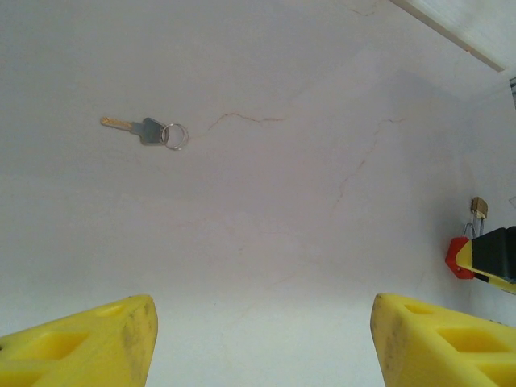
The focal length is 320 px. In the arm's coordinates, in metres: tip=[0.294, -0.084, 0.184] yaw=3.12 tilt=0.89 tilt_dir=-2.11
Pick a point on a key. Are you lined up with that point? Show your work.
Key: pixel (143, 129)
Going straight down, the gripper lands at: (142, 298)
Gap right in the image ≈ -0.012 m
Gap up in the image ≈ 0.134 m
Image right, in the arm's axes = (cos(yaw), sin(yaw)) = (cos(3.12), sin(3.12)) = (-1.000, 0.022)
Image up, in the arm's axes = (-sin(yaw), cos(yaw)) = (-0.022, -1.000)
Move = gap right · image right + gap up · image up = -0.012 · (-1.000, 0.022) + 0.134 · (-0.022, -1.000) = (0.009, -0.134) m
Target = tip + move = (0.294, -0.084) + (0.009, -0.134) = (0.303, -0.218) m
Length of the move = √(0.009² + (-0.134)²) = 0.134 m
Lined up (within 0.02 m)? 0.134 ≥ 0.02, so no
